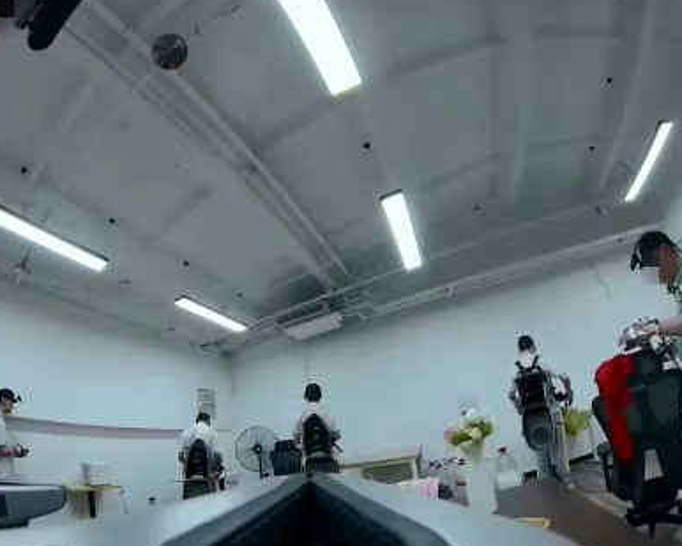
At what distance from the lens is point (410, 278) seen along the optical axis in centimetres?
415.3

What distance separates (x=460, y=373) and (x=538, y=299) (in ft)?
5.211

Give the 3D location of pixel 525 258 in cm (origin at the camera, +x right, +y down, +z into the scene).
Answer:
(270.1, -31.8, 364.5)

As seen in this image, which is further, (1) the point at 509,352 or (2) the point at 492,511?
(1) the point at 509,352

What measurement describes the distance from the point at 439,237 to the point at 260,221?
2.656m

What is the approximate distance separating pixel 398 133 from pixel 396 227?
1.010 metres

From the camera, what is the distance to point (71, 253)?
1.729 meters

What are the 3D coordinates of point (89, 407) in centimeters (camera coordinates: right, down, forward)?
(-305.9, 144.3, 213.0)

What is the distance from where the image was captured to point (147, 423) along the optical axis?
273.2cm

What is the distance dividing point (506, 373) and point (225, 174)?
3.979m

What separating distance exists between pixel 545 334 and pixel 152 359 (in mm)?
5672

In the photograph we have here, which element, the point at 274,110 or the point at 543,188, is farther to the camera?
the point at 543,188

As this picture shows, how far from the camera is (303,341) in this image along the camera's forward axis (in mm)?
4581

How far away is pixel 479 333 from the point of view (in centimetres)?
354.8

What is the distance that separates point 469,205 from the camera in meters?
3.723

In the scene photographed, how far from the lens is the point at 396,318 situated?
4141mm

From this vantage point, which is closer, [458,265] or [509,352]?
[509,352]

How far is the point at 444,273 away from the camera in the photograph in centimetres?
401.0

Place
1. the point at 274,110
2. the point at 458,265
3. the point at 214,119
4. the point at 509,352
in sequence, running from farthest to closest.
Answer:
the point at 458,265 → the point at 509,352 → the point at 274,110 → the point at 214,119

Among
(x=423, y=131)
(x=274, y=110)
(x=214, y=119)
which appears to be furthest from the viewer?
(x=423, y=131)

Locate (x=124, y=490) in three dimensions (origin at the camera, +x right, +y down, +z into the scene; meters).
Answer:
(-2.704, 2.541, 1.946)

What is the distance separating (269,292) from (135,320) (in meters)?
2.073

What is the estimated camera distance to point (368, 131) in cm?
261.3
